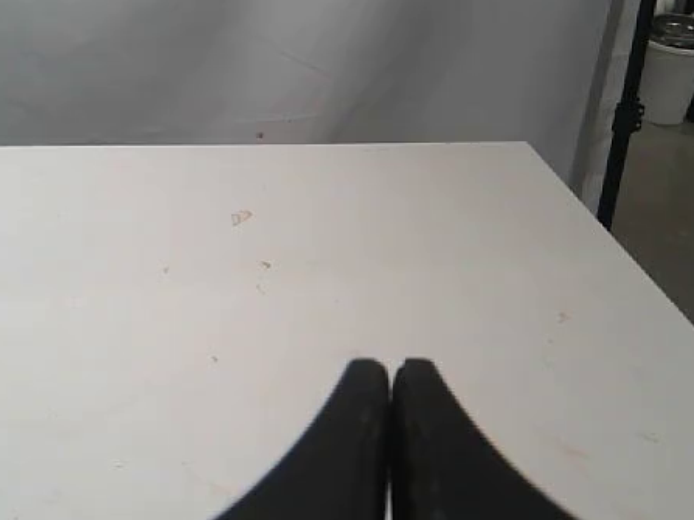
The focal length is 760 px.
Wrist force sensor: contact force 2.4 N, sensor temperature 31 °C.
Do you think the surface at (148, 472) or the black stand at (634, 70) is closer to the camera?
surface at (148, 472)
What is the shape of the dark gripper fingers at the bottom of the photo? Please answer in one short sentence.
The fingers are elongated and taper towards rounded tips.
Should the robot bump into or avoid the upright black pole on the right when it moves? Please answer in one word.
Avoid.
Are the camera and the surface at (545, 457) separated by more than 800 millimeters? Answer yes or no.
no
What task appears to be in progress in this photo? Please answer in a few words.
No evident task; the gripper appears idle.
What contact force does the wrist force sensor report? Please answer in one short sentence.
The wrist force sensor reports a contact force of 2.4 N.
